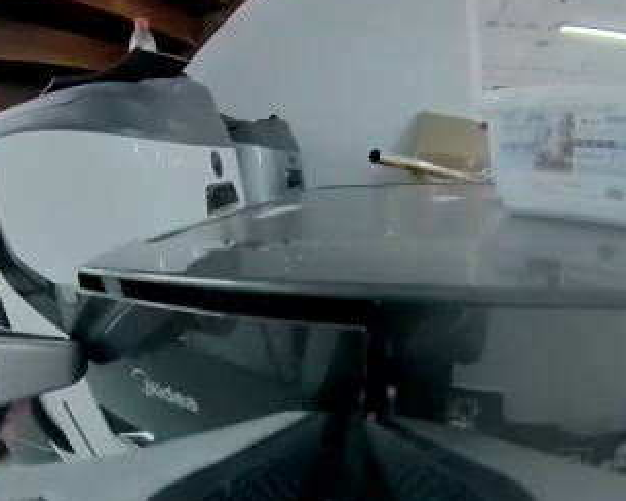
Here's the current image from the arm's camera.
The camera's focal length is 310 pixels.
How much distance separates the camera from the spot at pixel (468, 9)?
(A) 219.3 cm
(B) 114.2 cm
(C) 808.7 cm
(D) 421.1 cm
(B)
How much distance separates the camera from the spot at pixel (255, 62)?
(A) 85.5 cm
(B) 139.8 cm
(B)
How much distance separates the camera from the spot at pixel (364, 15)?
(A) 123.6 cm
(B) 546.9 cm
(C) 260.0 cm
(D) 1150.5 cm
(A)
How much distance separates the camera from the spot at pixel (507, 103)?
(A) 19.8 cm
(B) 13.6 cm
(A)
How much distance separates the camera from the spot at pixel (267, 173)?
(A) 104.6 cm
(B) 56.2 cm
(A)
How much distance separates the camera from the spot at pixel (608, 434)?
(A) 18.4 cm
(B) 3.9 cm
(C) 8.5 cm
(C)
